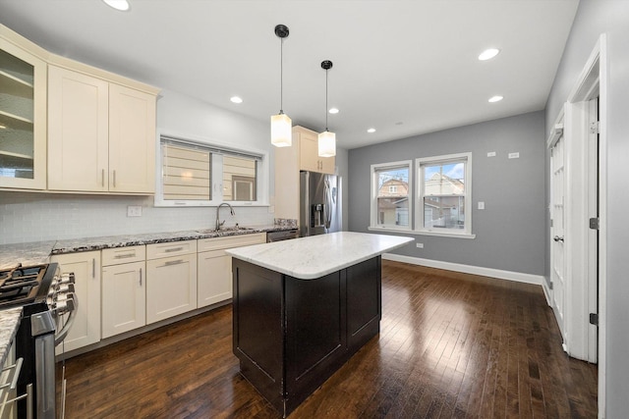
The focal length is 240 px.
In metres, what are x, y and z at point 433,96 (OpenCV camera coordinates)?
(1.55, -1.47, 3.09)

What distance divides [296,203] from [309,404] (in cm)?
266

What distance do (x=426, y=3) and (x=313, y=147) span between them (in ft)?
8.48

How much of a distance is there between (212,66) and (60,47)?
1.26 metres

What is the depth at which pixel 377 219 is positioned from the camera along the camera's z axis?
5.50 meters

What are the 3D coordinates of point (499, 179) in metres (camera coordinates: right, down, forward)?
(3.05, -0.50, 3.91)

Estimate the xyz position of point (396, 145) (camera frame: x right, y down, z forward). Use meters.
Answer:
(1.76, -1.37, 5.09)

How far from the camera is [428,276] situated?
4082 mm

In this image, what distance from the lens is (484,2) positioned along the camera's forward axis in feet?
5.46

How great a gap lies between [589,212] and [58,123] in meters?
4.33

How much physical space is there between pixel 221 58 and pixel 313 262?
217 centimetres

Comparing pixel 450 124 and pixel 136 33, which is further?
pixel 450 124

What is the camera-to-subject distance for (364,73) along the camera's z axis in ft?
8.35

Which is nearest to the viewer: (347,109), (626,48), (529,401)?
(626,48)

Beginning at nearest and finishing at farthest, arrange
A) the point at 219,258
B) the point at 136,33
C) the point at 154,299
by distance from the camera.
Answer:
the point at 136,33 < the point at 154,299 < the point at 219,258

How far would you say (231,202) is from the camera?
3.54 m

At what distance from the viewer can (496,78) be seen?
2654mm

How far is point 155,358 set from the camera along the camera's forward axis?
1946 millimetres

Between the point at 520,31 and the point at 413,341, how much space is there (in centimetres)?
279

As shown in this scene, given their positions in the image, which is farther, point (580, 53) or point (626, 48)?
point (580, 53)

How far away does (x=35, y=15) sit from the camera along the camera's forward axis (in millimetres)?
1748

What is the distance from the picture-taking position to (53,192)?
203 cm
